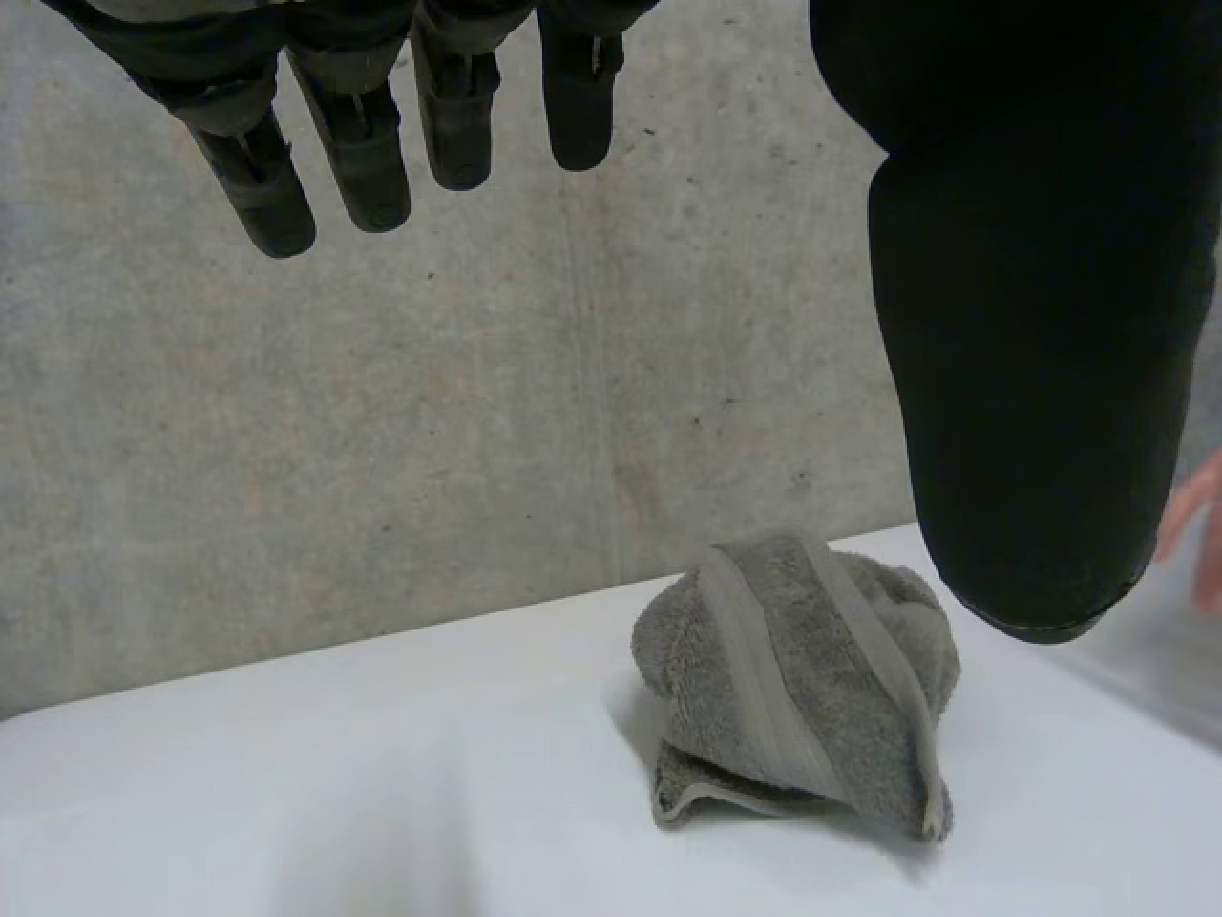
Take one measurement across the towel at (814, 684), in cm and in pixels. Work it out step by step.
Real size ≈ 17.2 cm
Edge pixels: (644, 676), (951, 692)
Size in pixels = √((951 - 644)² + (692 - 676)²) = 307 px
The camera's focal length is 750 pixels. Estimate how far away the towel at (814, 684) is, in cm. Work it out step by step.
Distance from the camera = focal length × real size / size in pixels = 750 × 17.2 / 307 = 42.0 cm
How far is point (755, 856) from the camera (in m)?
0.38
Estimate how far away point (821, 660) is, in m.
0.41
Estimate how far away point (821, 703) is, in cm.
38.8
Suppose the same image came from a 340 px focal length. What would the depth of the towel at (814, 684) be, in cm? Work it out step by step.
Distance from the camera = focal length × real size / size in pixels = 340 × 17.2 / 307 = 19.0 cm
